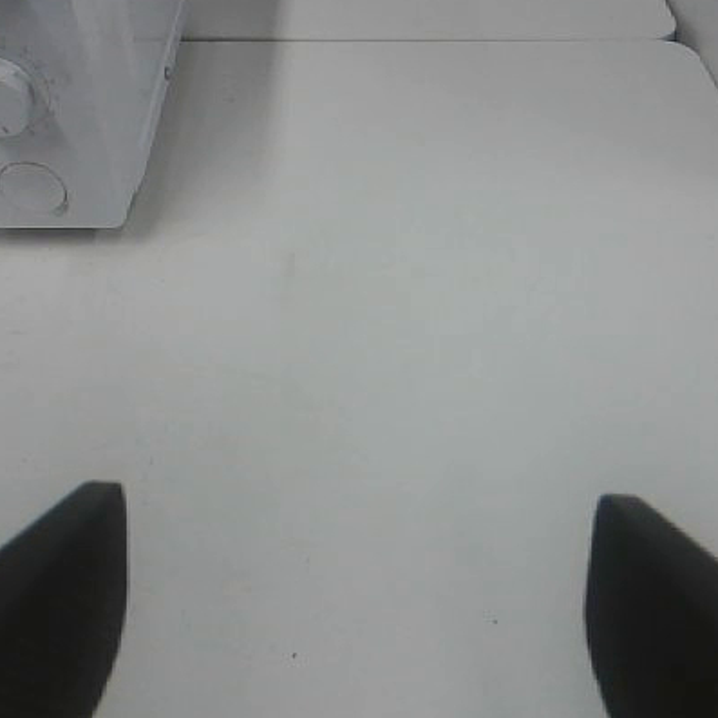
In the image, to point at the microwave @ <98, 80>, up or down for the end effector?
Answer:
Up
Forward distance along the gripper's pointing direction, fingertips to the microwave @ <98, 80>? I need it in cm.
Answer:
Approx. 38.3 centimeters
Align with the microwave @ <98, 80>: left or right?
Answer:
Left
